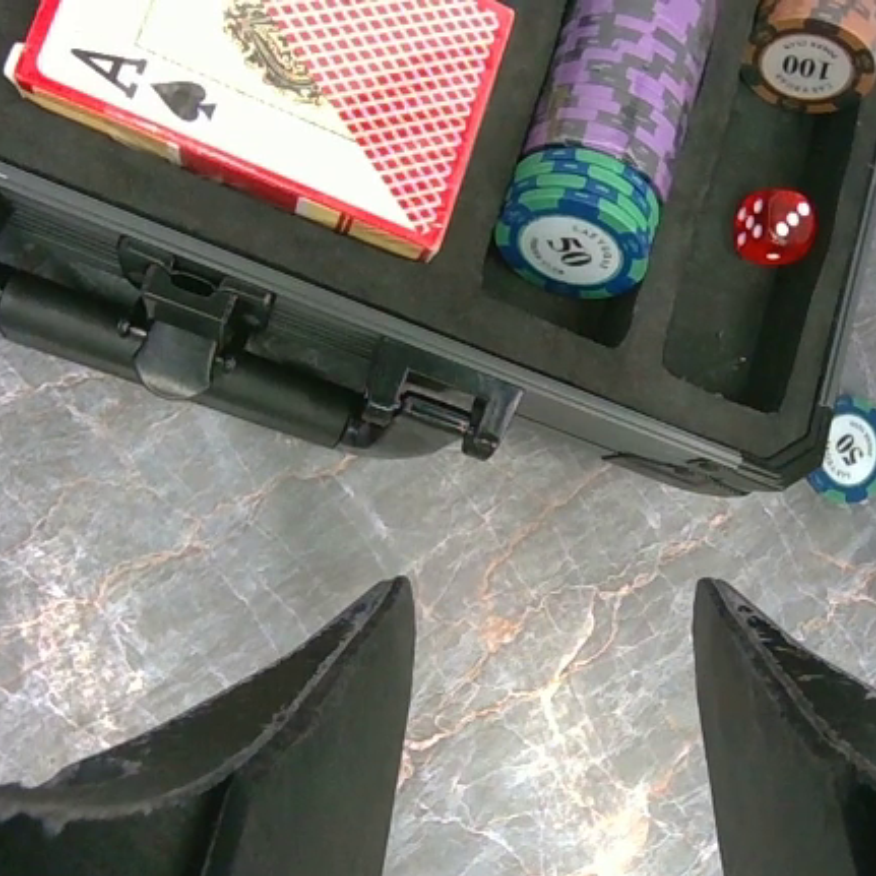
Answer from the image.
For alignment with the red die at (775, 214), is a left correction of the hand required?

nope

Looking at the gripper, is the case at (116, 263) off to its left or its right?

Left, no doubt.

How far forward is the case at (116, 263), measured from the fingertips along where the gripper points?

Roughly 0.087m.

How far in front of the tool tip does the red die at (775, 214) sit along the approach axis, ignoring sideways offset?

The red die at (775, 214) is 0.141m ahead.

